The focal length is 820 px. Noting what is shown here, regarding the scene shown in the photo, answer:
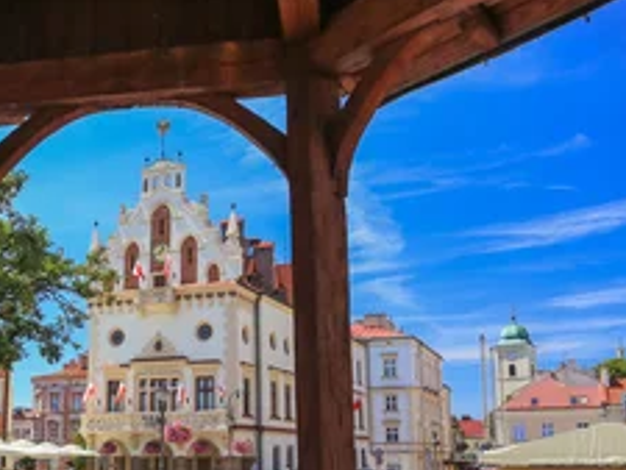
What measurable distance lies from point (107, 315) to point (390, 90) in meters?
44.3

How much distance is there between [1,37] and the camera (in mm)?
4328

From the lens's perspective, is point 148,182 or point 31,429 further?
point 31,429

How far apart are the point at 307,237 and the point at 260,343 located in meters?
42.2

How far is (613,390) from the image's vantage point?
7525cm

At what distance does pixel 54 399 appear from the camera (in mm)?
57089

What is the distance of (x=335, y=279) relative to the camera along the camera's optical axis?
384cm

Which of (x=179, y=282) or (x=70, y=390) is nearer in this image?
(x=179, y=282)

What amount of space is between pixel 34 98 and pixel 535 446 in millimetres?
28438

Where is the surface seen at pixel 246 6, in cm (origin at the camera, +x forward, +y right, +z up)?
(423, -36, 113)

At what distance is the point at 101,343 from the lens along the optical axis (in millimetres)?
46397

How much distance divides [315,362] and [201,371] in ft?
136

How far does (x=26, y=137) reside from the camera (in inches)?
170

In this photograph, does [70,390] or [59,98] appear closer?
[59,98]

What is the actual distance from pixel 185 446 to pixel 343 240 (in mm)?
41031

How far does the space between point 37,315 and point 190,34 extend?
44.7ft

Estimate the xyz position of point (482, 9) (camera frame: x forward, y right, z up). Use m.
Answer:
(3.96, 0.73, 1.00)

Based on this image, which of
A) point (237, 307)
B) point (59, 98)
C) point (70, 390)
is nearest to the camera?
point (59, 98)

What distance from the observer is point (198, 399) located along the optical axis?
43776 millimetres

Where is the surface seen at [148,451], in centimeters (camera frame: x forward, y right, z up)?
(4278, -888, -1171)

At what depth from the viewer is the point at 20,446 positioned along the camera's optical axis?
3041cm

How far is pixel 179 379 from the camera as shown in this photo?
43638 mm

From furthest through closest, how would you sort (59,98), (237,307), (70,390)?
(70,390), (237,307), (59,98)
